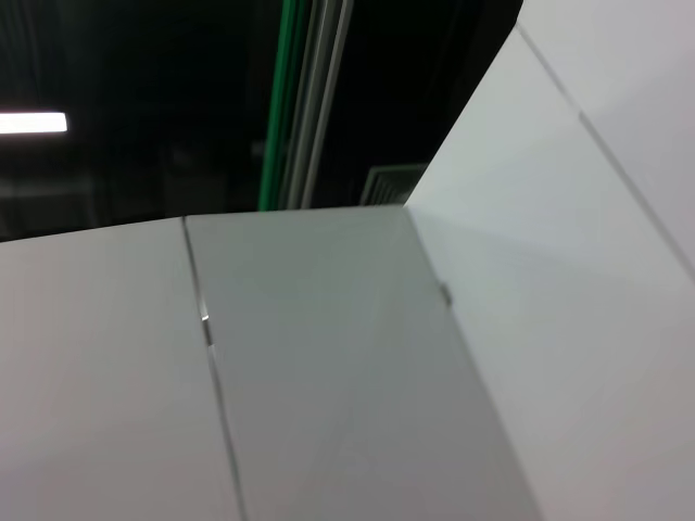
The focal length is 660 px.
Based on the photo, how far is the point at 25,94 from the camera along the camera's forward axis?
249.3 centimetres

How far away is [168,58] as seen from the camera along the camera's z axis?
2.495 m

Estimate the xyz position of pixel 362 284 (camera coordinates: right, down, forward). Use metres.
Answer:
(0.012, 0.036, 1.070)

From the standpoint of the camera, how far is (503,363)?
95.6 centimetres

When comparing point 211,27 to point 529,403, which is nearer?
point 529,403

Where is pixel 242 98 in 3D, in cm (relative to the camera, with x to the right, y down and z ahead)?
(-46.2, -67.7, 271.5)

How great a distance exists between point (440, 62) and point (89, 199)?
1.620m

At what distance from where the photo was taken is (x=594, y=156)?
80.3 centimetres

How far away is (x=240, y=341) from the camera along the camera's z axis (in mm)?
944

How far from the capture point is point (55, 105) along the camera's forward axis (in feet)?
8.389

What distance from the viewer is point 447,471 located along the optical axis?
0.887 meters

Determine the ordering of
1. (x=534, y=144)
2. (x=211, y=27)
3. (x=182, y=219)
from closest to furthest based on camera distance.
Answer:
(x=534, y=144), (x=182, y=219), (x=211, y=27)

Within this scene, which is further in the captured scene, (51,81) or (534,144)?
(51,81)

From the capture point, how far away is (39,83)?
2452mm

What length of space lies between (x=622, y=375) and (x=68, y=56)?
2.289 meters

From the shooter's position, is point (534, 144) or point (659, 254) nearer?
point (659, 254)

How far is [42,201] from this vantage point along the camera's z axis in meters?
2.848

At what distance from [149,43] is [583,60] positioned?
198.9cm

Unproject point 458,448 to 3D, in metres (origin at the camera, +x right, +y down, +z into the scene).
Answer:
(0.144, 0.258, 0.913)

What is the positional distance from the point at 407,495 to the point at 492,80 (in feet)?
2.012

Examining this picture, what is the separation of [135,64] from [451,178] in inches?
71.28

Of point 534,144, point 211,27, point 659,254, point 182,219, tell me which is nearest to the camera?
point 659,254

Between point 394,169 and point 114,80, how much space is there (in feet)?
4.136
